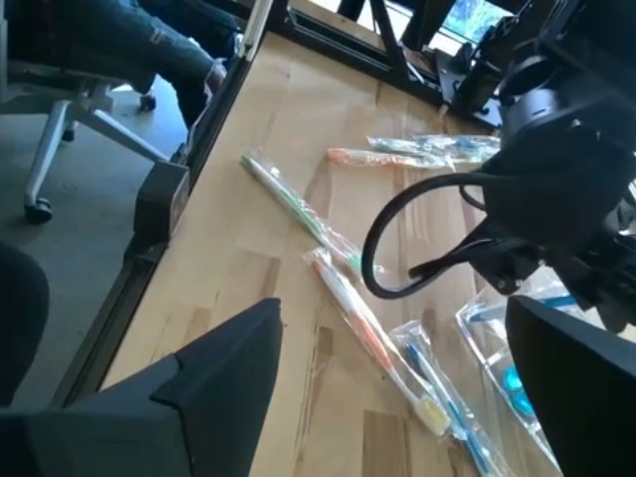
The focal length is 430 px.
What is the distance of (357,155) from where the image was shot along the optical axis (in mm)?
530

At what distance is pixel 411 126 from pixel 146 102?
1283 mm

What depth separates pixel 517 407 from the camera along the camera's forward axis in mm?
378

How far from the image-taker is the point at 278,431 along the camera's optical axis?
0.982ft

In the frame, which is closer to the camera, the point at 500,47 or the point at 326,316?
the point at 326,316

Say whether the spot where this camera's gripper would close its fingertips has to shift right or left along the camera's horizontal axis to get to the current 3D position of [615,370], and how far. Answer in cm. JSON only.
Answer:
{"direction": "right", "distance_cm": 2.6}

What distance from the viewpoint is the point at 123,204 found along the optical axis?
1.342m

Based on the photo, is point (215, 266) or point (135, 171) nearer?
point (215, 266)

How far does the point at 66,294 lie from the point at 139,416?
4.066 ft

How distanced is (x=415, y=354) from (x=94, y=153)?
1.361 meters

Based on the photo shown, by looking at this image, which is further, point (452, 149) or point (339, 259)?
point (452, 149)

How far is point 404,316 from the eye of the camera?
1.328ft

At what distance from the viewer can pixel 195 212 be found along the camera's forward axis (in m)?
0.396

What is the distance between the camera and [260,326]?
0.087 m

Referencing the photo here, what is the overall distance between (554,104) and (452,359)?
10.41 inches

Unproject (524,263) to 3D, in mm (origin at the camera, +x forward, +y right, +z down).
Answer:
(272, 137, 16)

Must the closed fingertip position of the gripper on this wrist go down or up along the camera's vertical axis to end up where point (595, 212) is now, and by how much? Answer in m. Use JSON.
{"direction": "up", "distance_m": 0.031}

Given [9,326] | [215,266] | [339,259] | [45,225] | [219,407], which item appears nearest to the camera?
[219,407]

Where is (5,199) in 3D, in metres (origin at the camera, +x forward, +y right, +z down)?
(1.228, -0.833, -0.105)

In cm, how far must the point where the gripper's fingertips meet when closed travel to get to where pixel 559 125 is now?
14.3

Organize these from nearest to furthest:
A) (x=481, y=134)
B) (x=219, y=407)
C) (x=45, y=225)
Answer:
(x=219, y=407) < (x=481, y=134) < (x=45, y=225)

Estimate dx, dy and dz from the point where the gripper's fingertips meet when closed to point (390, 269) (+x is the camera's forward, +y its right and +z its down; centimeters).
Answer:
(33.0, 5.4, 1.4)

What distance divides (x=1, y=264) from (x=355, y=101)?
1.660ft

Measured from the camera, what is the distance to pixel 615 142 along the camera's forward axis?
7.33 inches

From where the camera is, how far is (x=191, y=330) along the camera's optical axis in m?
0.326

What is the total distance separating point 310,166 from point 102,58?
776 mm

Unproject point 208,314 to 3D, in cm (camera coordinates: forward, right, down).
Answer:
(33.8, -8.3, 5.8)
